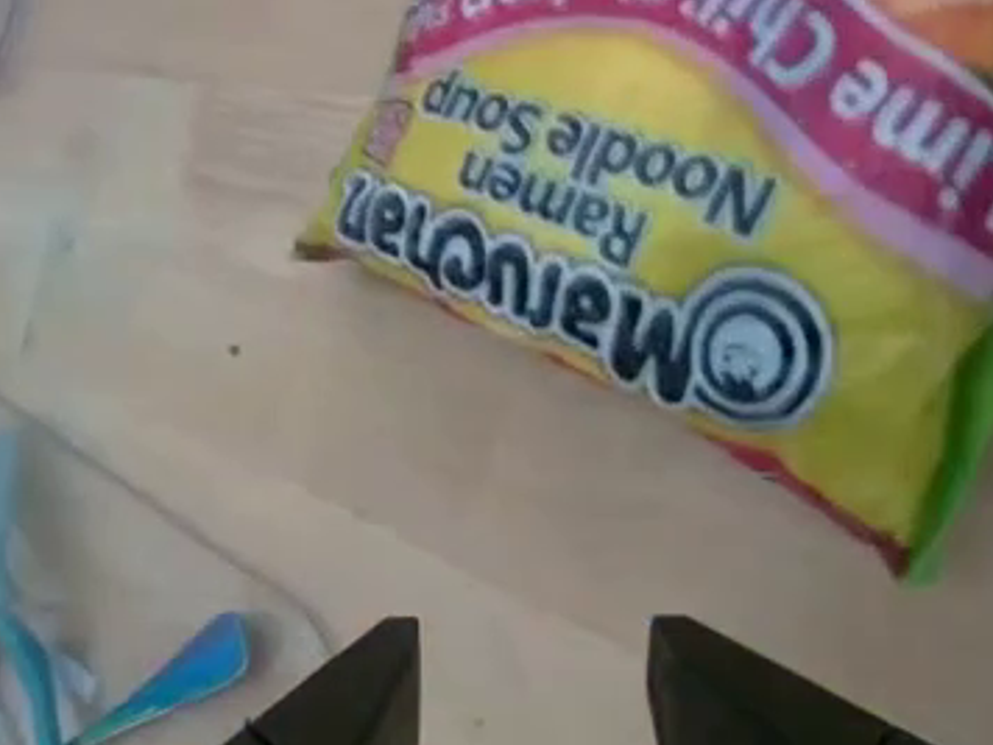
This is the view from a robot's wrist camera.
**Question:** In the direction the gripper is pointing, how far off is the small crinkly snack packet at 771,196?
**Answer:** 31 mm

**Question:** Where is the small crinkly snack packet at 771,196 left-right relative to the gripper fingers, and how far?
**Answer:** 33 mm right

**Question:** How much do I need to move up or down, in my own frame, to center the gripper on the small crinkly snack packet at 771,196?
**Answer:** 51 mm up

